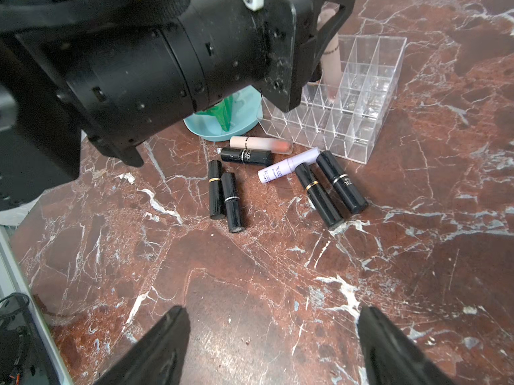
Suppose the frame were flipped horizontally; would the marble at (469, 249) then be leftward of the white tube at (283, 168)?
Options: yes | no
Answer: yes
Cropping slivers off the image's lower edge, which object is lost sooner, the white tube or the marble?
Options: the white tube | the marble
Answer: the marble
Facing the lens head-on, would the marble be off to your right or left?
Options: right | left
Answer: left
